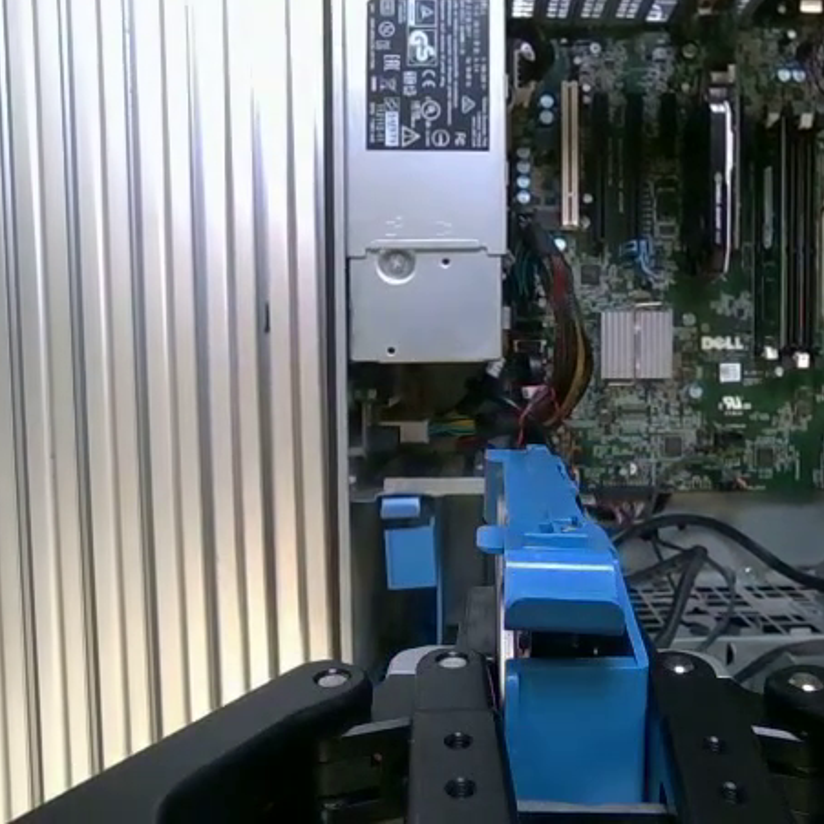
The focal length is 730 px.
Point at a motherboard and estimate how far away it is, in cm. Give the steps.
Location: (802, 320)
Edge pixels: (769, 28), (772, 488)
Span in pixels = √((772 - 769)² + (488 - 28)²) = 460 px
Physical span ≈ 28.6 cm
Depth = focal length × physical span / span in pixels = 730 × 28.6 / 460 = 45.4 cm
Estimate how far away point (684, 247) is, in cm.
43.5
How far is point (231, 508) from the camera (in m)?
0.481
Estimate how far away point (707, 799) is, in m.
0.076
